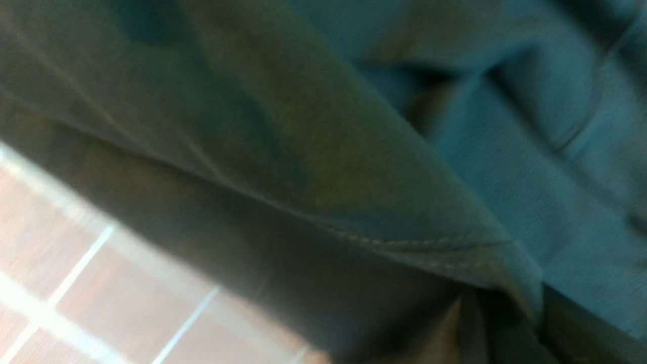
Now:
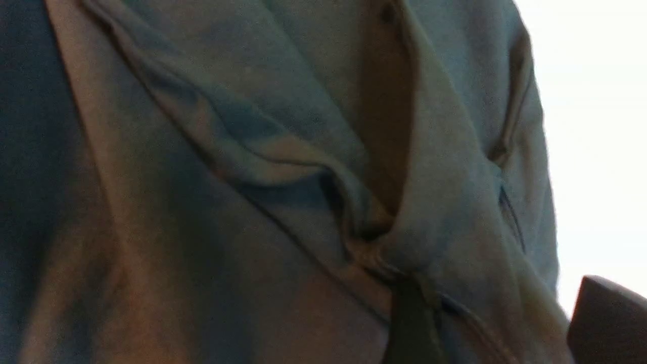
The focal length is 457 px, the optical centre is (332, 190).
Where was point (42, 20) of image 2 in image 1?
out of view
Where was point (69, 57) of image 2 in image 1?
out of view
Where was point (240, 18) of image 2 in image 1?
out of view
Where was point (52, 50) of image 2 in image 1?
out of view
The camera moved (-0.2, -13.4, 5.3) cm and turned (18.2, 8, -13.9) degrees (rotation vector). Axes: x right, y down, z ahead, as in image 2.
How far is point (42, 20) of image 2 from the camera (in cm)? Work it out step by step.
Match in image 1: out of view, so can't triangulate
Depth ≈ 14.0 cm
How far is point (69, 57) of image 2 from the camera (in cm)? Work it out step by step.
Match in image 1: out of view, so can't triangulate
Depth ≈ 13.9 cm
